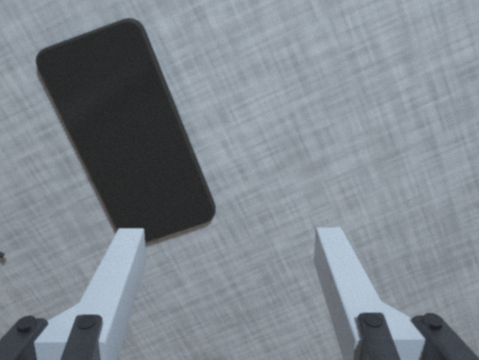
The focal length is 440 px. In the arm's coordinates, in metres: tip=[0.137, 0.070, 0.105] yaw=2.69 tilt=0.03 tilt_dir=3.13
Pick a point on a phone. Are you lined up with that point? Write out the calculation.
Phone: at (127, 129)
Going straight down, the gripper lands at: (223, 124)
Error right in the image ≈ -0.064 m
Error up in the image ≈ 0.000 m
Image right, in the arm's axes = (cos(yaw), sin(yaw)) = (cos(2.69), sin(2.69)) = (-0.900, 0.436)
Image up, in the arm's axes = (-sin(yaw), cos(yaw)) = (-0.436, -0.900)
Move = error right * image right + error up * image up = -0.064 * (-0.900, 0.436) + 0.000 * (-0.436, -0.900) = (0.058, -0.028) m
Goal = tip + move = (0.137, 0.070) + (0.058, -0.028) = (0.195, 0.042) m
Length of the move = sqrt(0.058^2 + (-0.028)^2) = 0.064 m
Lined up (within 0.02 m)? 0.064 >= 0.02, so no
